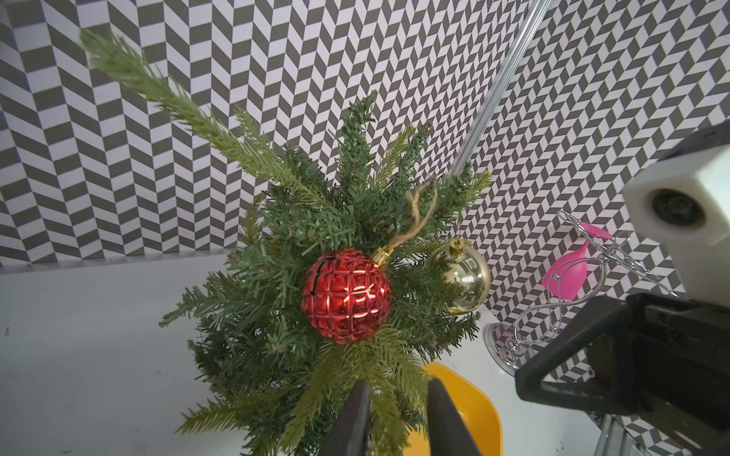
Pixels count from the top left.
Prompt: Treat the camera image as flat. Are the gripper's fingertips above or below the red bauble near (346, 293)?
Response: Below.

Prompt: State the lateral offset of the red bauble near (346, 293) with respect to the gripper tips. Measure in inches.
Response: 0.7 in to the left.

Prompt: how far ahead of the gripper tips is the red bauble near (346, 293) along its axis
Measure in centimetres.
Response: 5.1 cm.

